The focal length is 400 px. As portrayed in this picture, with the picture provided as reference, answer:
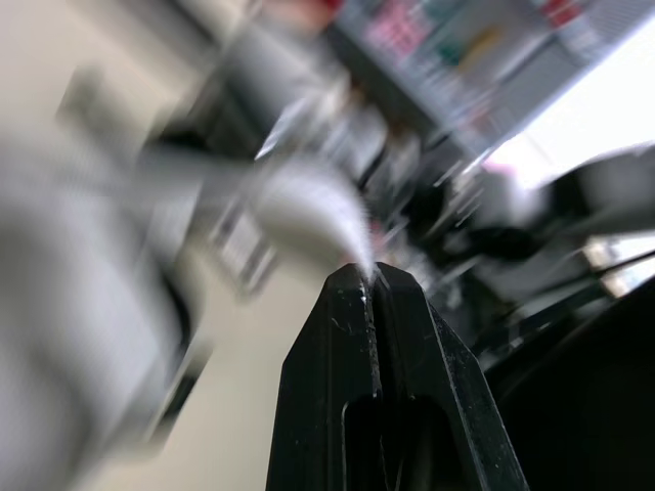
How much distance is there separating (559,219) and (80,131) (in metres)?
0.327

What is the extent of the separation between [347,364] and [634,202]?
30.1cm

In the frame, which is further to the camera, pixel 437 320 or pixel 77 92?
pixel 77 92

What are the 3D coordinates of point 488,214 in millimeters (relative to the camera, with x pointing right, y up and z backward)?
(122, 24, -309)

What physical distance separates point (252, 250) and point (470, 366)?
22.7 centimetres

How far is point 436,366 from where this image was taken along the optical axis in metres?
0.061

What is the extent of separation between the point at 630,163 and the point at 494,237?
106 millimetres

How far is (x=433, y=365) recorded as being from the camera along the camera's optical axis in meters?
0.061

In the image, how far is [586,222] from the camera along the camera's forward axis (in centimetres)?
28.5

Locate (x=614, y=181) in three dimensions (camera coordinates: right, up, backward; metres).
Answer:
(0.204, 0.046, -0.284)

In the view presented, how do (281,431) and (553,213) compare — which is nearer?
(281,431)

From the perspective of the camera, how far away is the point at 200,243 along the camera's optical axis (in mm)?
248

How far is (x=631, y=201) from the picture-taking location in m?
0.275

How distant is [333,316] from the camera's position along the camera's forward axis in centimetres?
6.9

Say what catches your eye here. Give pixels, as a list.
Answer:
- white strap (307, 211)

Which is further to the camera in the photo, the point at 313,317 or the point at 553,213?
the point at 553,213

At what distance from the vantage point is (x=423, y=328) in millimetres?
67

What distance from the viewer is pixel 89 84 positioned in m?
0.259
